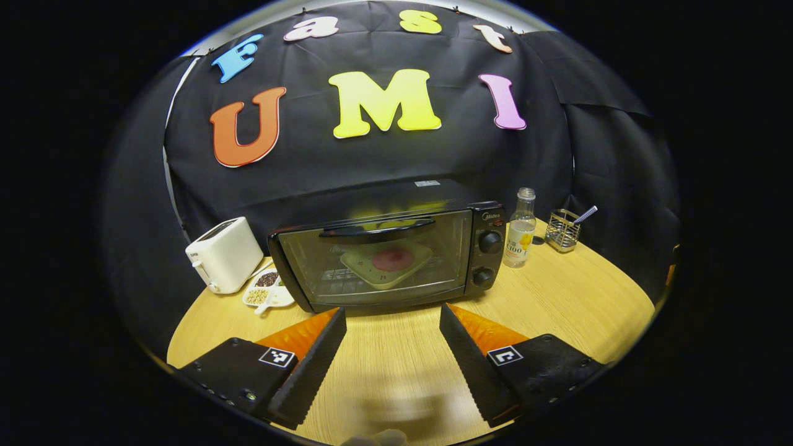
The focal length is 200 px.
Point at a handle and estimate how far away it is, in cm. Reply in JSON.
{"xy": [350, 234], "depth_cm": 21.4}
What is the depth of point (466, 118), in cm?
52.4
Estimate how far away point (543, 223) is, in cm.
50.7
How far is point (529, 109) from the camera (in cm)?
51.3
